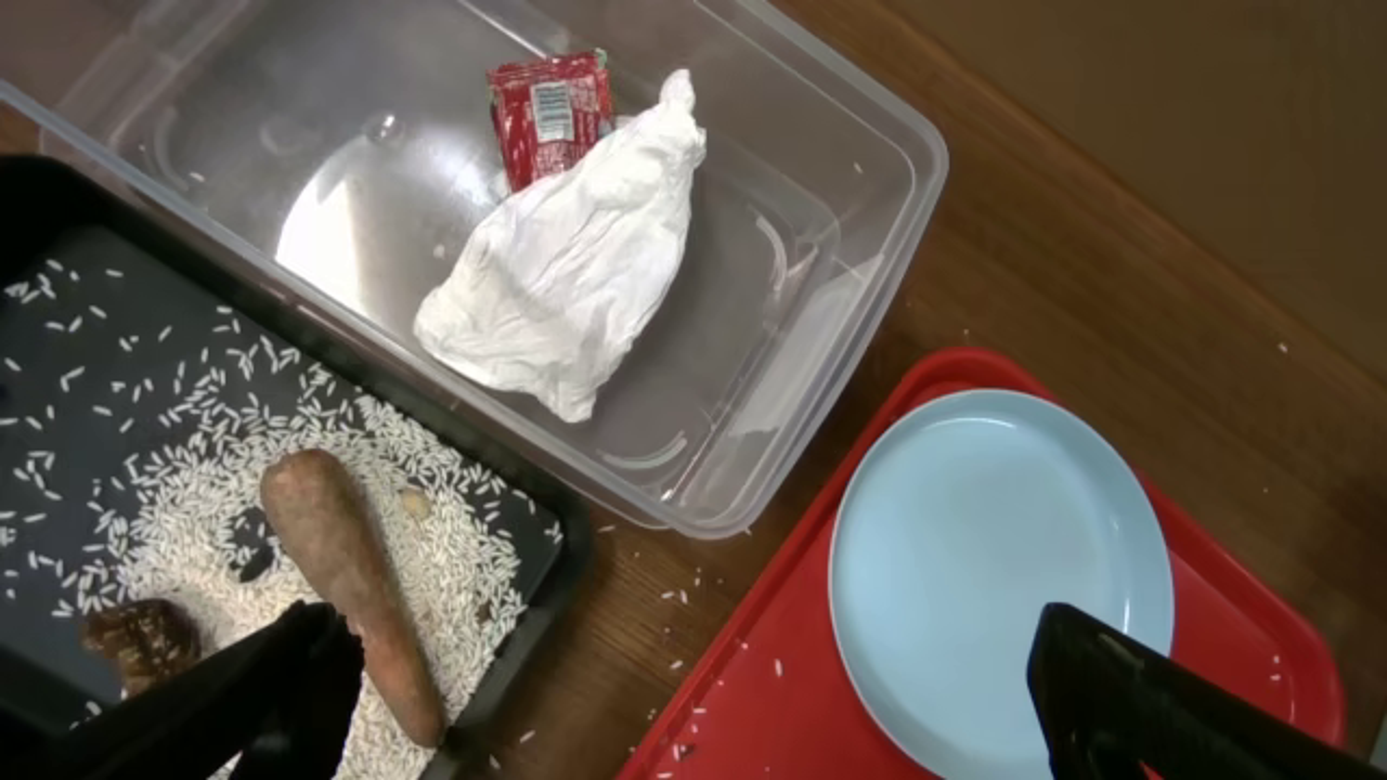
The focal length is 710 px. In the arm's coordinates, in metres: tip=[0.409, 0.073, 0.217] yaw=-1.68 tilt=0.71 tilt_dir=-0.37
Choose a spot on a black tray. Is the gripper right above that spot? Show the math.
Black tray: pixel (66, 241)
Spot straight below the gripper: (581, 578)
Gap right in the image ~ -0.218 m
Gap up in the image ~ 0.136 m
Image right, in the arm's axes = (cos(yaw), sin(yaw)) = (cos(-1.68), sin(-1.68)) = (-0.109, -0.994)
Image up, in the arm's axes = (-sin(yaw), cos(yaw)) = (0.994, -0.109)
Move = gap right * image right + gap up * image up = -0.218 * (-0.109, -0.994) + 0.136 * (0.994, -0.109) = (0.159, 0.202) m
Goal = tip + move = (0.409, 0.073) + (0.159, 0.202) = (0.568, 0.275) m
Distance to move = sqrt(0.159**2 + 0.202**2) = 0.257 m
Lined up (within 0.02 m)? 0.257 >= 0.02, so no
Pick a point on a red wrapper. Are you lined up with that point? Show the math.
Red wrapper: pixel (547, 109)
Spot straight below the gripper: (581, 578)
Gap right in the image ~ -0.026 m
Gap up in the image ~ 0.206 m
Image right, in the arm's axes = (cos(yaw), sin(yaw)) = (cos(-1.68), sin(-1.68)) = (-0.109, -0.994)
Image up, in the arm's axes = (-sin(yaw), cos(yaw)) = (0.994, -0.109)
Move = gap right * image right + gap up * image up = -0.026 * (-0.109, -0.994) + 0.206 * (0.994, -0.109) = (0.208, 0.003) m
Goal = tip + move = (0.409, 0.073) + (0.208, 0.003) = (0.617, 0.076) m
Distance to move = sqrt(0.208**2 + 0.003**2) = 0.208 m
Lined up (within 0.02 m)? 0.208 >= 0.02, so no
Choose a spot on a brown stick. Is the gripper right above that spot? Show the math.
Brown stick: pixel (350, 573)
Spot straight below the gripper: (581, 578)
Gap right in the image ~ -0.089 m
Gap up in the image ~ 0.002 m
Image right, in the arm's axes = (cos(yaw), sin(yaw)) = (cos(-1.68), sin(-1.68)) = (-0.109, -0.994)
Image up, in the arm's axes = (-sin(yaw), cos(yaw)) = (0.994, -0.109)
Move = gap right * image right + gap up * image up = -0.089 * (-0.109, -0.994) + 0.002 * (0.994, -0.109) = (0.012, 0.088) m
Goal = tip + move = (0.409, 0.073) + (0.012, 0.088) = (0.421, 0.161) m
Distance to move = sqrt(0.012**2 + 0.088**2) = 0.089 m
Lined up (within 0.02 m)? 0.089 >= 0.02, so no
